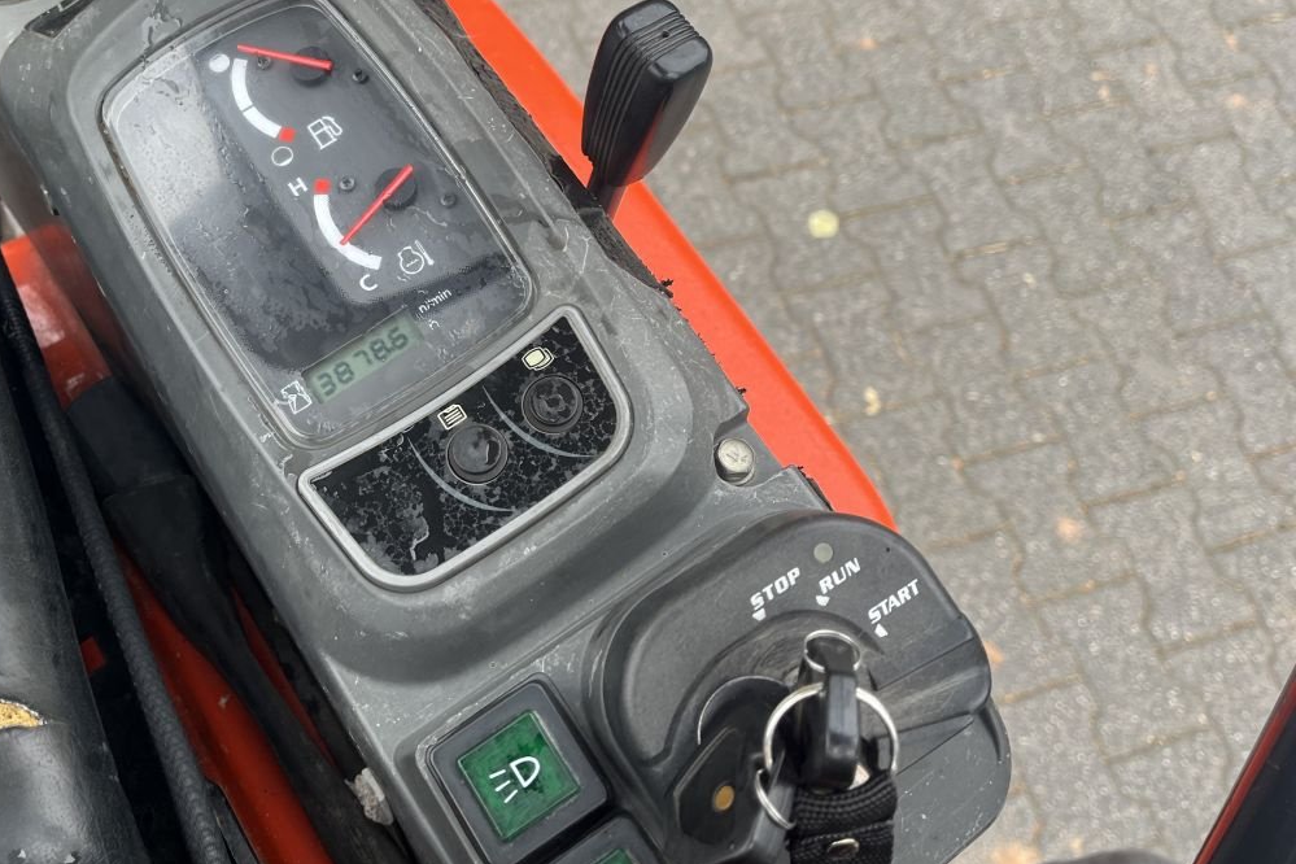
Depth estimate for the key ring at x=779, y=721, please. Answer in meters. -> I'd say 0.491 meters.
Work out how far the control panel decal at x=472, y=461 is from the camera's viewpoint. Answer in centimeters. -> Close to 57.6 centimeters.
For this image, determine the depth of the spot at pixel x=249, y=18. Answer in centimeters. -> Close to 63.5 centimeters.
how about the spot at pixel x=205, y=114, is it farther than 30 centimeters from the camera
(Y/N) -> Y.
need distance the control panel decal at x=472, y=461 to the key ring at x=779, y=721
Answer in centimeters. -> Approximately 12.7 centimeters.
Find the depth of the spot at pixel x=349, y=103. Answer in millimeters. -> Looks like 623 millimeters.
